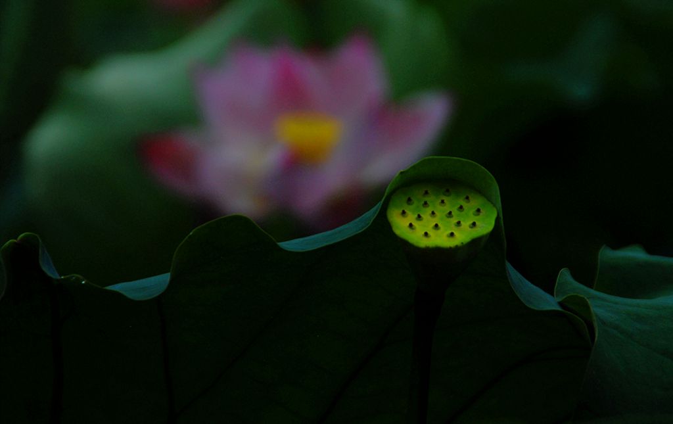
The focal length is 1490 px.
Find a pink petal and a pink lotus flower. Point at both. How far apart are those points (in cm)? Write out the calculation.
Pink petal: at (403, 136), depth ≈ 103.6 cm
Pink lotus flower: at (297, 133), depth ≈ 105.8 cm
Difference across the image ≈ 7.5 cm
Depth difference = 105.8 - 103.6 = 2.2 cm
Total distance = √(difference across the image² + depth difference²) = √(7.5² + 2.2²) = 7.8 cm
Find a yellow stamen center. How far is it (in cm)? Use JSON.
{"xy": [309, 135], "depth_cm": 105.4}
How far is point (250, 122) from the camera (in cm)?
105.7
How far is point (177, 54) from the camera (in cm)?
125.7
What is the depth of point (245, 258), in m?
0.563
